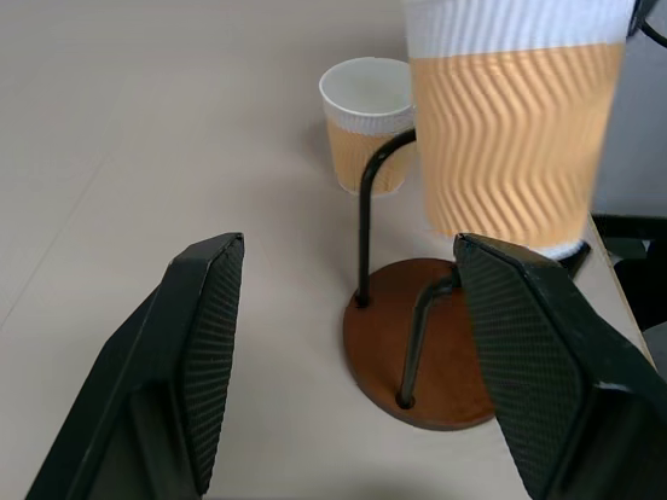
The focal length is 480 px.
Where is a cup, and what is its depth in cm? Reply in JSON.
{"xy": [516, 52], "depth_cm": 15.0}
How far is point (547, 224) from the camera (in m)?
0.17
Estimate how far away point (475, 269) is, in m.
0.10
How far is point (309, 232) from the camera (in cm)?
35.0
